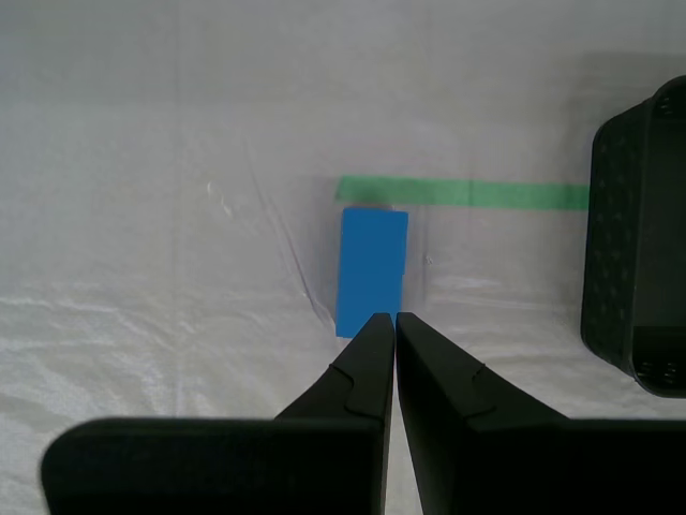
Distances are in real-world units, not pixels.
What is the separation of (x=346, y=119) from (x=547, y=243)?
16.8 cm

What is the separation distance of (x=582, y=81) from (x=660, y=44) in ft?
0.200

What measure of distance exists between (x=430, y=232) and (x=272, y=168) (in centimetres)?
11.8

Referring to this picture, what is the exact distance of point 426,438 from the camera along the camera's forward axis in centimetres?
7.5

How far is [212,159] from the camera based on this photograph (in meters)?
0.284

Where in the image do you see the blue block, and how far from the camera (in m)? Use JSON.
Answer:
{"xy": [372, 271], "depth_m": 0.259}

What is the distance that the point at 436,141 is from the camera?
29.2 centimetres

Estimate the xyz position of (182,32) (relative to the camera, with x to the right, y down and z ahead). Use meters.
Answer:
(-0.113, -0.153, 0.279)

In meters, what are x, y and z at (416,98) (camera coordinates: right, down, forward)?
(0.044, -0.112, 0.288)

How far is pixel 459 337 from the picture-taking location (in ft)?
0.993

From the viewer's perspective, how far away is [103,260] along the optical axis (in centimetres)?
28.4

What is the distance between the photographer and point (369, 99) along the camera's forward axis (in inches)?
11.28

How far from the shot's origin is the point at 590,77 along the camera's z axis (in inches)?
11.57

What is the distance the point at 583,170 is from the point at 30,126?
1.258ft

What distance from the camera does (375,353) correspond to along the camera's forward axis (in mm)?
79
